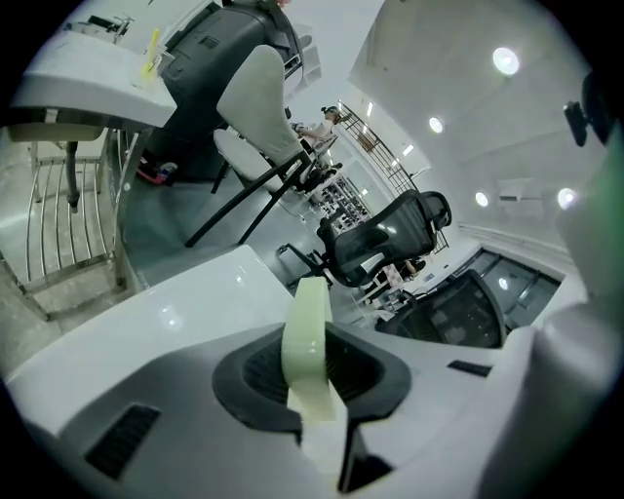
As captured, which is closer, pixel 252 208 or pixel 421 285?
pixel 252 208

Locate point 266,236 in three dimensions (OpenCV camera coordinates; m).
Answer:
(-0.378, -0.110, 1.229)

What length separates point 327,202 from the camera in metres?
5.159

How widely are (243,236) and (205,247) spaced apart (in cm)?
23.9

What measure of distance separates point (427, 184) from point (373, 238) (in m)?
6.209

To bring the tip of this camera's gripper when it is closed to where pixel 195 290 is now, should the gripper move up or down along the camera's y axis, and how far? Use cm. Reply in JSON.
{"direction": "up", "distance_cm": 1.9}

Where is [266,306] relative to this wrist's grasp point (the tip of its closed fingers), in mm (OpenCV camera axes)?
(-56, 10, 42)

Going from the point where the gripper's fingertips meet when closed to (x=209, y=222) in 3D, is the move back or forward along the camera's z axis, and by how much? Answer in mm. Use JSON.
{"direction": "forward", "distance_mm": 427}

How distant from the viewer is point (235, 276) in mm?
142

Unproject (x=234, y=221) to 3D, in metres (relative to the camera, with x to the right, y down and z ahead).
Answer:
(-0.543, -0.196, 0.970)

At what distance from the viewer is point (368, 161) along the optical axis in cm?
472.3

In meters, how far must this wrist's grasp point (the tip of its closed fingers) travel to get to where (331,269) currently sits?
0.896

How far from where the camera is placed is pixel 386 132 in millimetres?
4391

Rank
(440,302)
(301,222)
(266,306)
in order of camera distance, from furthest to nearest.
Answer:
(301,222), (440,302), (266,306)

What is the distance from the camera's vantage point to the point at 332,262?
96.2 cm

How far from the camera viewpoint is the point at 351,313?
5.380 ft

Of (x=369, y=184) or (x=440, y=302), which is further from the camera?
(x=369, y=184)

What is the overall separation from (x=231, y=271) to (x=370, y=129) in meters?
6.859

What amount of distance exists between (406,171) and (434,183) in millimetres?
1289

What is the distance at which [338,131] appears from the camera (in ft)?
14.934

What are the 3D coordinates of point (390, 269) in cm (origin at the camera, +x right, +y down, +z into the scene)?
(106.0, 27.1, 180.8)

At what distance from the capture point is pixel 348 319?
1.476 m

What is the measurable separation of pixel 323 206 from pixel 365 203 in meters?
1.637

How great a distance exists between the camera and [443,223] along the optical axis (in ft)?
2.346

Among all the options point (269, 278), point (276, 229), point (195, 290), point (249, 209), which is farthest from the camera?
point (276, 229)

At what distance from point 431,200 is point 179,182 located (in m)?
1.537

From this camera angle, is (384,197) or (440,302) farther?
(384,197)
